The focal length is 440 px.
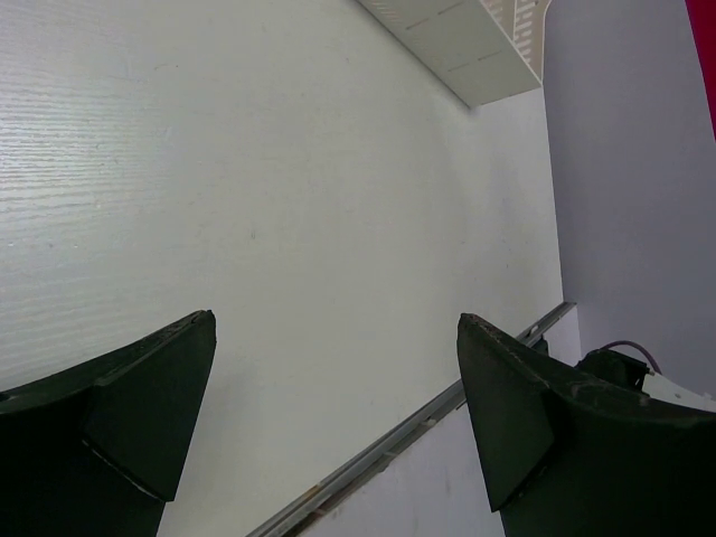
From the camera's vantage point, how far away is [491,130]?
597mm

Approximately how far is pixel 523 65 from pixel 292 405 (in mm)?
411

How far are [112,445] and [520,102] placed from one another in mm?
730

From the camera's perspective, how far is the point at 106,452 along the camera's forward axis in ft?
0.282

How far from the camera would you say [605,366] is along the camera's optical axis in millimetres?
552

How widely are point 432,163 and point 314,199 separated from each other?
18.7 cm

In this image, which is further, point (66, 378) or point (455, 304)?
point (455, 304)

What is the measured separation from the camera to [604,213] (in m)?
0.775

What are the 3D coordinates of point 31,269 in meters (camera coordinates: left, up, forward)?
(0.154, 0.002, 0.211)

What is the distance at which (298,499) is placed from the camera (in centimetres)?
33.1

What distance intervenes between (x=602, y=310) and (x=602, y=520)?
2.838 ft

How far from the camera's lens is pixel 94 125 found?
9.13 inches

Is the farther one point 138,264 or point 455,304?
point 455,304

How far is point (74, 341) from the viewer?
0.224 meters

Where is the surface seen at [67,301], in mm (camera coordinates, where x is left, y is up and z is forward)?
(144, -15, 222)

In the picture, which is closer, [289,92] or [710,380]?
[289,92]

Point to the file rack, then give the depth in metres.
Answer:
[470,34], 0.421 metres

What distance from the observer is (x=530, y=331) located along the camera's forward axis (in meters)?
0.683
